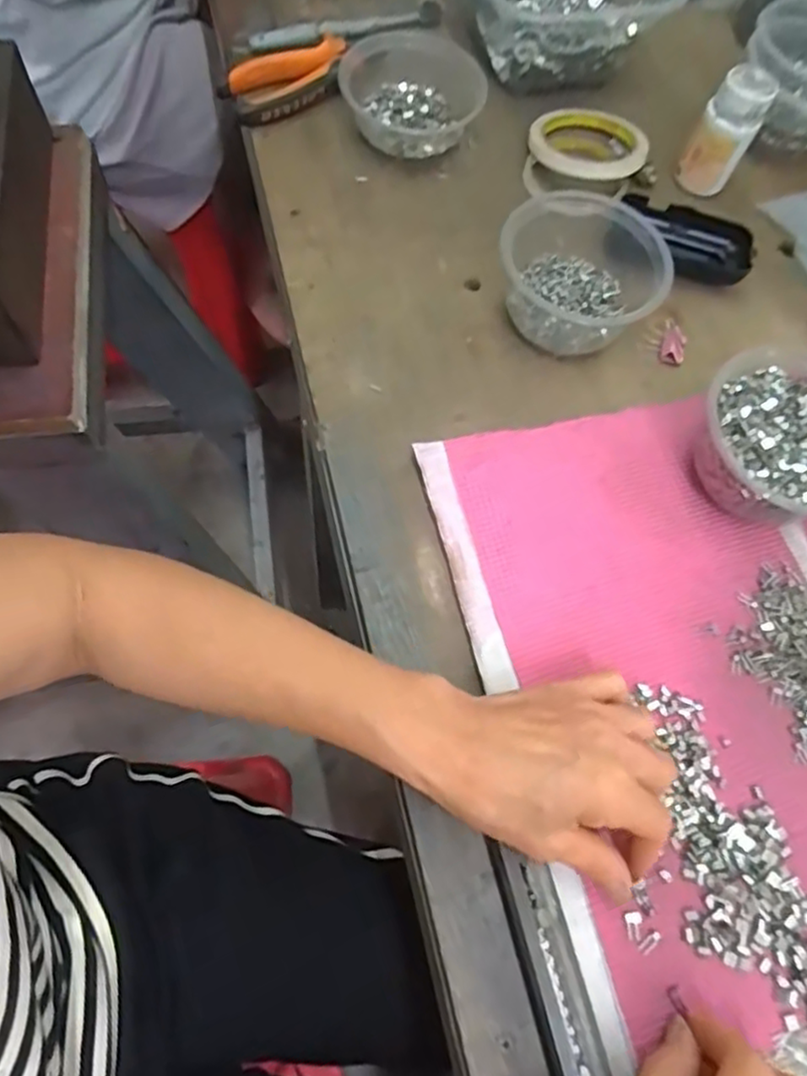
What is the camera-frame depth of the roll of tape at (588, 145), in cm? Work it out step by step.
Edges: (528, 135), (648, 155)
Physical size across the line of sight ≈ 10.3 cm
Size in the image = √((648 - 528)² + (155 - 135)²) = 122 px
Focal length ≈ 660 px
Depth = focal length × physical size / size in the image = 660 × 10.3 / 122 = 55.7 cm
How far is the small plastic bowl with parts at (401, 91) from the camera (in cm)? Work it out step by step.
Edges: (338, 87), (488, 87)
Physical size across the line of sight ≈ 12.4 cm
Size in the image = 488 - 338 = 150 px
Depth = focal length × physical size / size in the image = 660 × 12.4 / 150 = 54.6 cm
